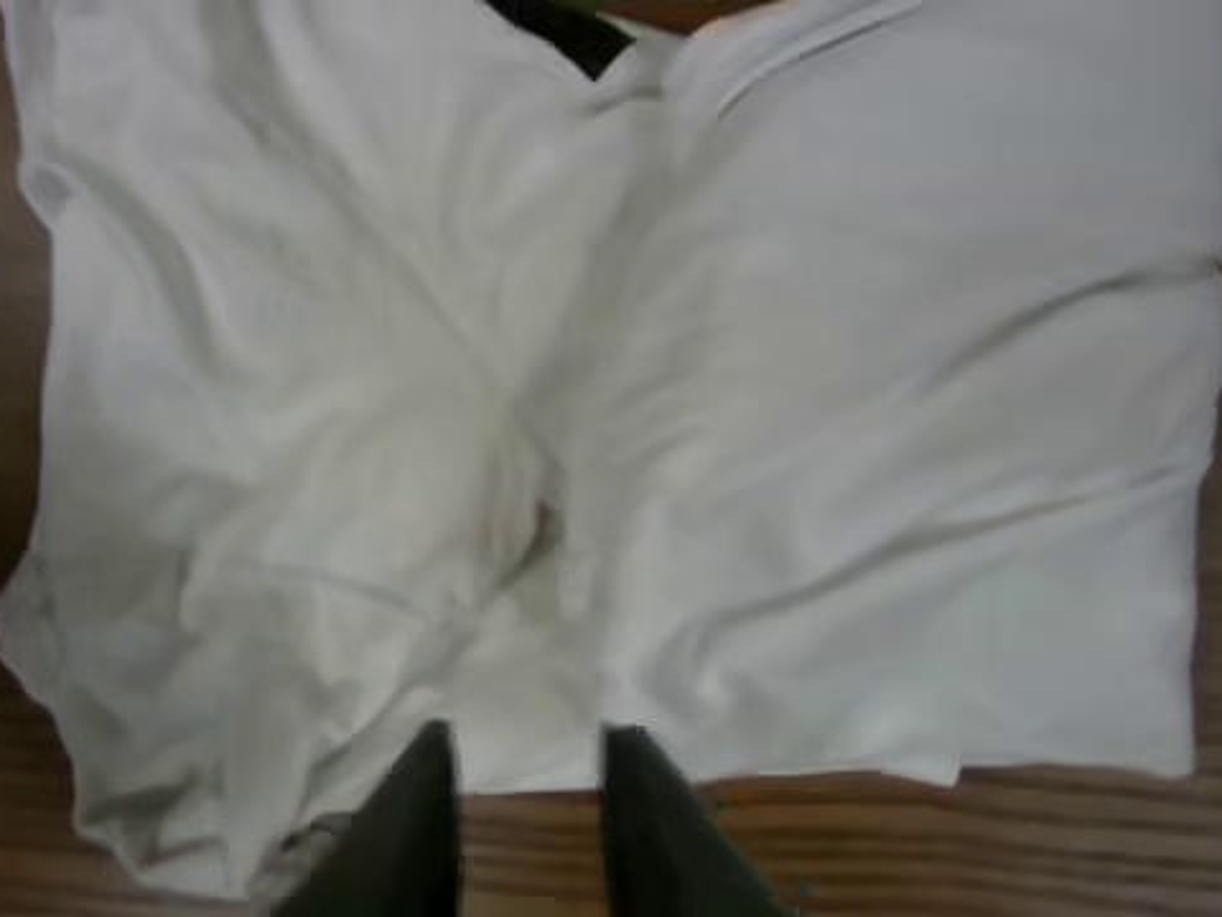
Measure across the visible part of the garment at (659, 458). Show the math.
True size ~ 32.8 cm
Edge pixels: (42, 458), (1210, 458)
Apparent size = 1210 - 42 = 1168 px
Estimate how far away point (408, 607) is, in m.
0.249
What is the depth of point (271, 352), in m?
0.256
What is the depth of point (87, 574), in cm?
26.2
